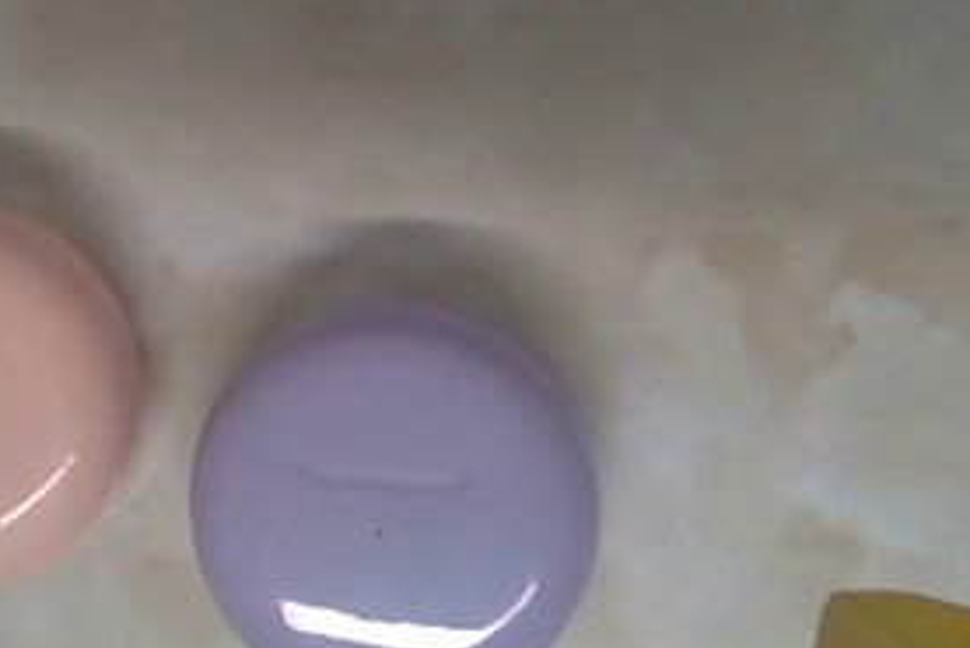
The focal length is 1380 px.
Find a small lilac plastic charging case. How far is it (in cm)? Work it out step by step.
Location: (393, 502)
Edges: (200, 558), (587, 462)
Apparent span = √((587 - 200)² + (558 - 462)²) = 399 px
Real span ≈ 4.7 cm
Distance from the camera = focal length · real span / apparent span = 1380 · 4.7 / 399 = 16.3 cm
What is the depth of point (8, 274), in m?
0.170
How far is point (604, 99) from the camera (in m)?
0.173
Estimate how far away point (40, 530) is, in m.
0.172
